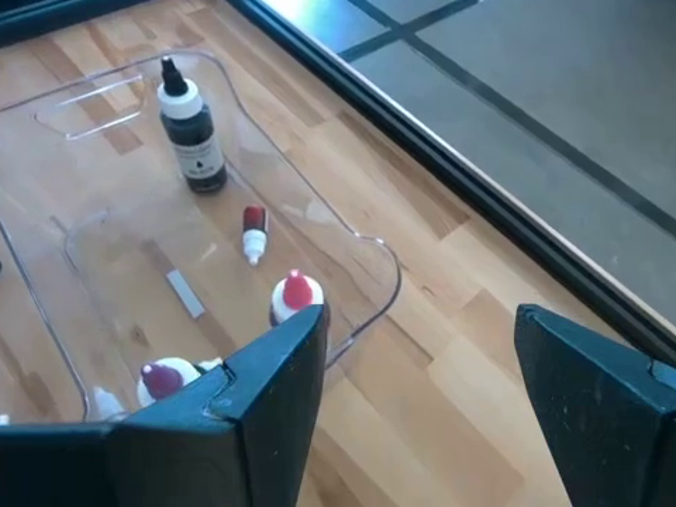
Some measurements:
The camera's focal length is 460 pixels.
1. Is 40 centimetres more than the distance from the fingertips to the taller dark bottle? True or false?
true
